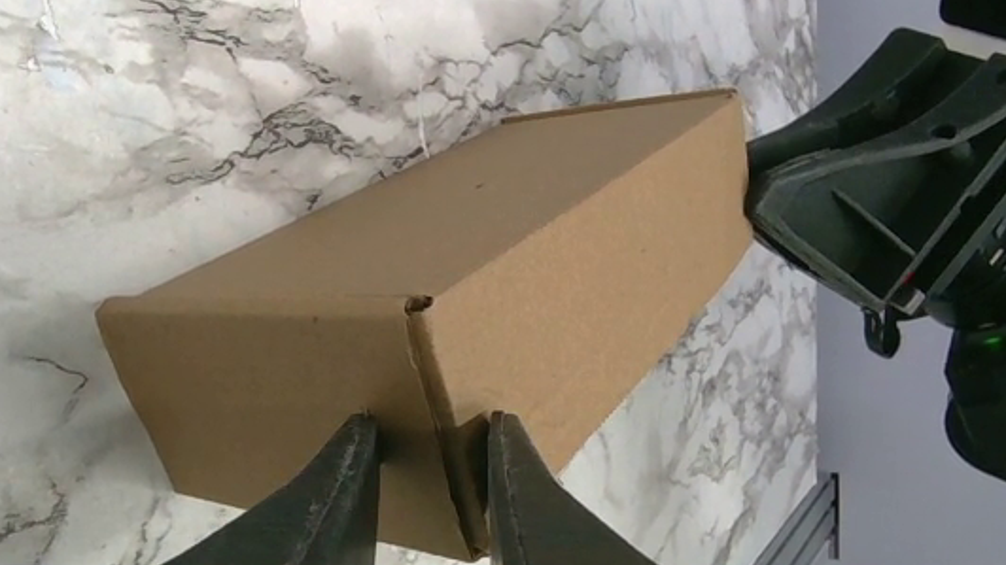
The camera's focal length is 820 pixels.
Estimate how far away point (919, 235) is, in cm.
28.2
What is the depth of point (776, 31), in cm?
61.5
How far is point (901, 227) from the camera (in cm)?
28.3
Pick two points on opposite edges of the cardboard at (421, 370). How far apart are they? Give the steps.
Actual span ~ 18.3 cm
Opposite edges: (172, 483), (747, 223)
Apparent span = sqrt((747 - 172)**2 + (483 - 223)**2) = 631 px
